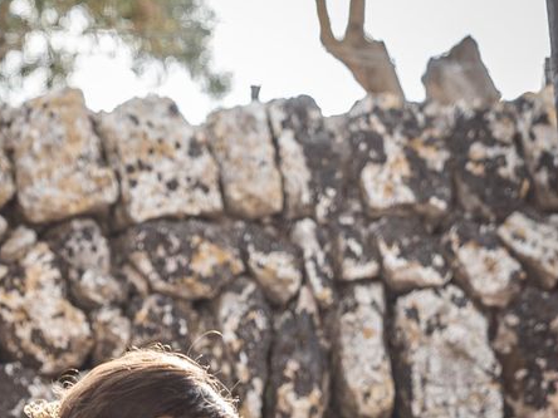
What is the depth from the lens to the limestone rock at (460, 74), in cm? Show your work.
Edge pixels: (464, 37), (494, 102)
Physical size across the view ≈ 27.3 cm
Apparent size = √((494 − 464)² + (102 − 37)²) = 72 px
Focal length ≈ 1110 px
Depth = focal length × physical size / apparent size = 1110 × 27.3 / 72 = 420.9 cm
